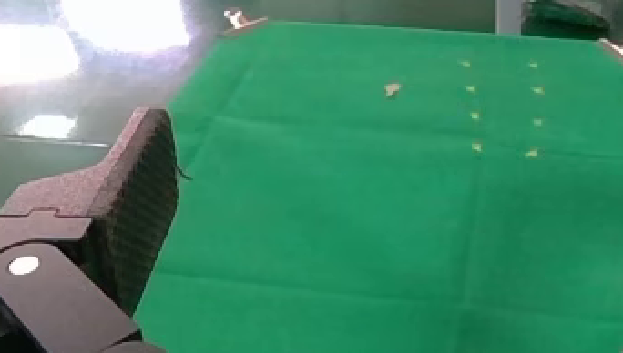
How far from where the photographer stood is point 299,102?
0.939 m

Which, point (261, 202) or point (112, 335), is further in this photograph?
point (261, 202)

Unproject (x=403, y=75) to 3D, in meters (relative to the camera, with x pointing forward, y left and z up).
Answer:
(0.969, -0.115, 0.126)

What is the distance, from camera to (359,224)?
30.64 inches

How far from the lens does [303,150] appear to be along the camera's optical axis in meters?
0.870

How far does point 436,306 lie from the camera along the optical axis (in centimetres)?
69.2

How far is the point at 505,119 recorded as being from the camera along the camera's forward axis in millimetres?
889

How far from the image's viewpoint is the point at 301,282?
0.730 m

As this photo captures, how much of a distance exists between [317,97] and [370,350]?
36.9cm

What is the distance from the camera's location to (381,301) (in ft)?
2.307

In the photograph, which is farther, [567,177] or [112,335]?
[567,177]

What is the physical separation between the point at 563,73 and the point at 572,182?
208 millimetres

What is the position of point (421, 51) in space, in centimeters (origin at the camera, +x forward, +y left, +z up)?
(101.1, -14.4, 16.2)

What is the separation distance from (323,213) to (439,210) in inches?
4.53

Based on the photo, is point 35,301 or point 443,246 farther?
point 443,246

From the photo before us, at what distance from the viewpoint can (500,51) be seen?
999mm

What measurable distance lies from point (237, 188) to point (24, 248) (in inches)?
28.29

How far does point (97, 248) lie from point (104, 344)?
3.0cm

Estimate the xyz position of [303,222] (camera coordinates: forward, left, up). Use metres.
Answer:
(0.785, 0.006, -0.044)

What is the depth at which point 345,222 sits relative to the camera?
30.70 inches

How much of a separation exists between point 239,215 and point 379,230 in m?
0.141
